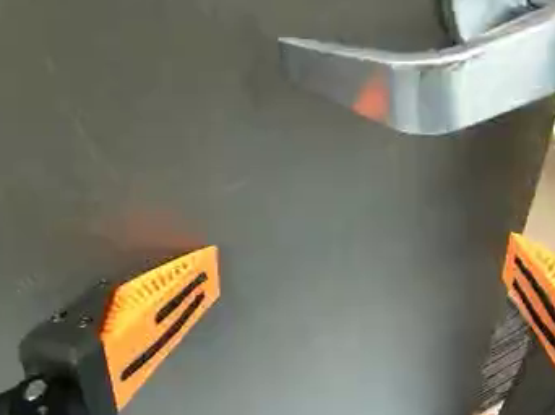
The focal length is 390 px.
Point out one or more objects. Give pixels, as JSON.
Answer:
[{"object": "lever", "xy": [518, 62]}]

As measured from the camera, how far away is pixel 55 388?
119 millimetres

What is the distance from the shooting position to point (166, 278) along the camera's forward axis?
6.39 inches

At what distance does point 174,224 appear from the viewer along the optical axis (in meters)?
0.20

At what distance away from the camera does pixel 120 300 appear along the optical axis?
0.484ft

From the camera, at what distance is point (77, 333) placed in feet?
0.44
